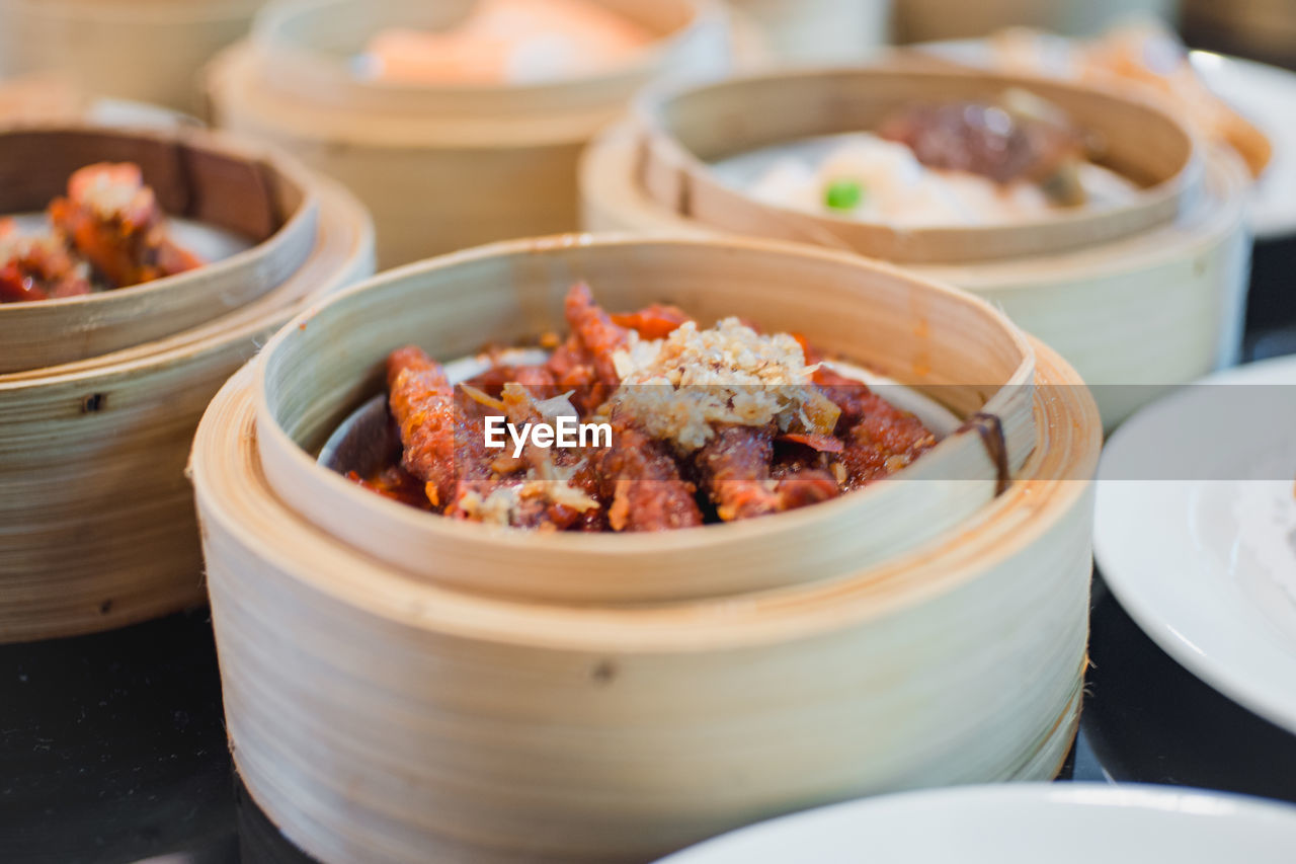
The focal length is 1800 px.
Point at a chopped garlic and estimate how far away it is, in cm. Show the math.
Location: (714, 383)
Opposite edges: (621, 383), (810, 380)
Apparent span = sqrt((810 - 621)^2 + (383 - 380)^2) = 189 px
Real span: about 3.5 cm
Distance = focal length * real span / apparent span = 1800 * 3.5 / 189 = 33.3 cm
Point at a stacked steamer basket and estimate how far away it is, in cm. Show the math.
Location: (644, 625)
Opposite edges: (217, 625), (1085, 541)
Apparent span = sqrt((1085 - 217)^2 + (625 - 541)^2) = 872 px
Real span: about 14.0 cm
Distance = focal length * real span / apparent span = 1800 * 14.0 / 872 = 28.9 cm
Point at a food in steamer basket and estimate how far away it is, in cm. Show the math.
Location: (656, 424)
Opposite edges: (355, 476), (920, 424)
Apparent span = sqrt((920 - 355)^2 + (476 - 424)^2) = 567 px
Real span: about 10.6 cm
Distance = focal length * real span / apparent span = 1800 * 10.6 / 567 = 33.7 cm
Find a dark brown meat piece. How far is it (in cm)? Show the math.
Location: (982, 142)
Opposite edges: (882, 126), (1081, 155)
Apparent span = sqrt((1081 - 882)^2 + (155 - 126)^2) = 201 px
Real span: about 5.7 cm
Distance = focal length * real span / apparent span = 1800 * 5.7 / 201 = 51.0 cm
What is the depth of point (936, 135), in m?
0.51
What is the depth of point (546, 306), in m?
0.39
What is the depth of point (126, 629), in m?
0.38
